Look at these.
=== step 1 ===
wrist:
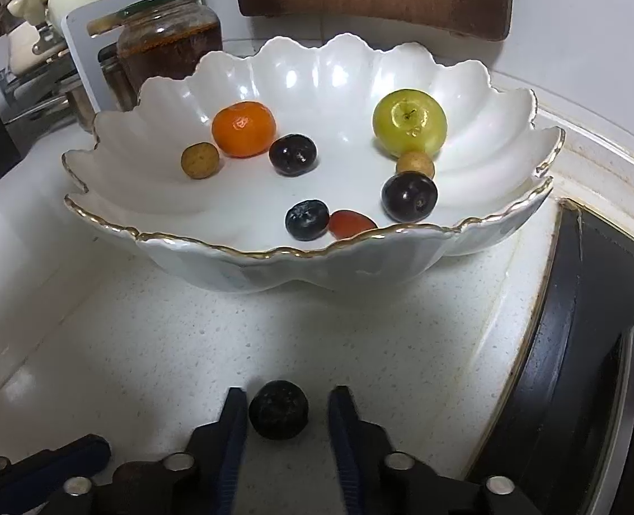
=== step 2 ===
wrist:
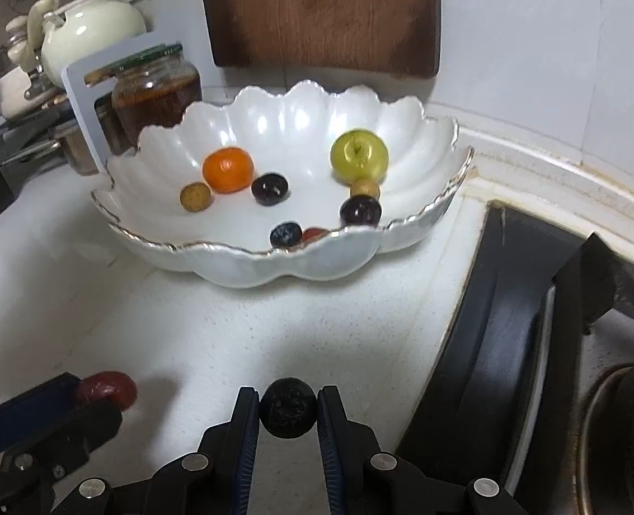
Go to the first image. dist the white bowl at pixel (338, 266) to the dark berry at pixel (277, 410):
0.06 m
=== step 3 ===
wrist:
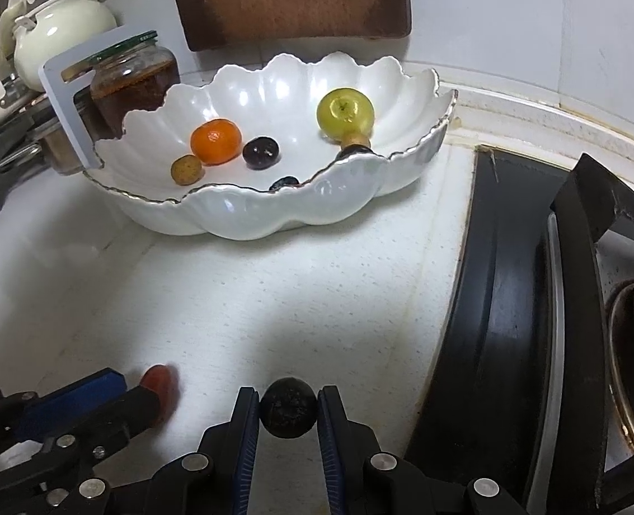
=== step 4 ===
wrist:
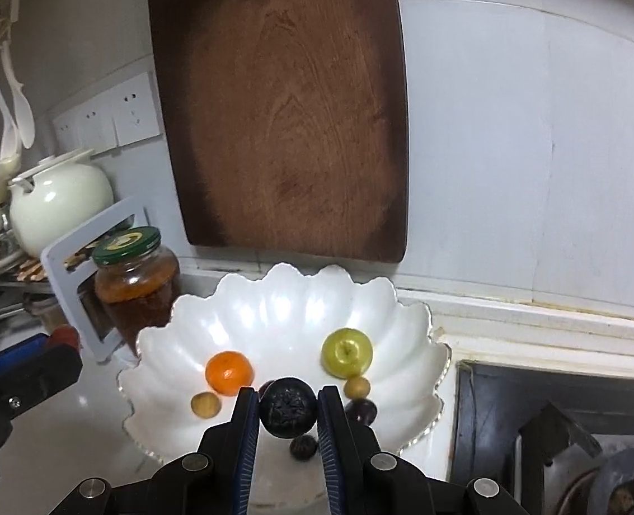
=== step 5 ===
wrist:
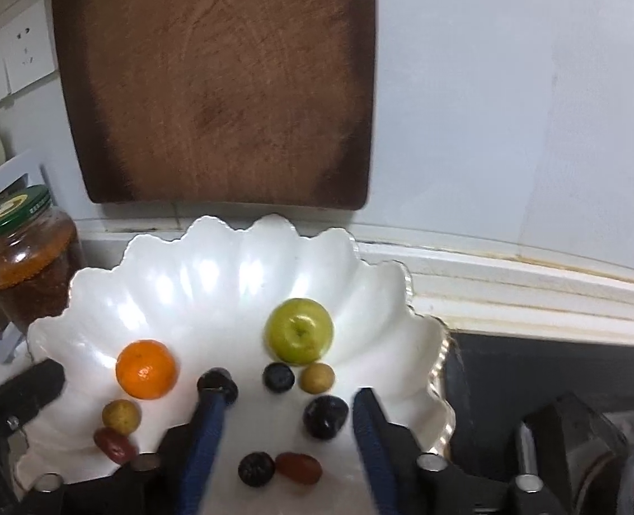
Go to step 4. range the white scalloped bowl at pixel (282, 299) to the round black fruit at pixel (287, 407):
0.28 m
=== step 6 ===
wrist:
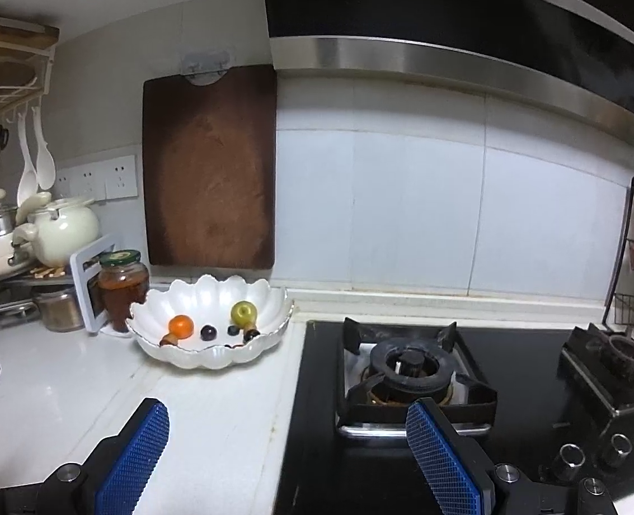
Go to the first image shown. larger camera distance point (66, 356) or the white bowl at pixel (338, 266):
point (66, 356)
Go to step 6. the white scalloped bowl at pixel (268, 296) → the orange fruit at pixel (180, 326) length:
0.18 m
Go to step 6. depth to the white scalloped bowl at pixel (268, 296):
0.64 m
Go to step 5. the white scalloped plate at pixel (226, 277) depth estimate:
0.30 m
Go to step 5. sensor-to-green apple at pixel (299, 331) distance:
0.22 m
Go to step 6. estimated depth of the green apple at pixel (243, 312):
0.58 m
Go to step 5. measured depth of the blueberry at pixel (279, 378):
0.22 m
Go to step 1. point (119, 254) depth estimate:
0.19 m
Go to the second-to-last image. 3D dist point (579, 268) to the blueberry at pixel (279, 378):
0.32 m
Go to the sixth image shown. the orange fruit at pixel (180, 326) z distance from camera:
0.54 m
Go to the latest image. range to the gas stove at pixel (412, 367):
0.43 m
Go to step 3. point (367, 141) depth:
0.25 m
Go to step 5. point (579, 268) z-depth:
0.29 m
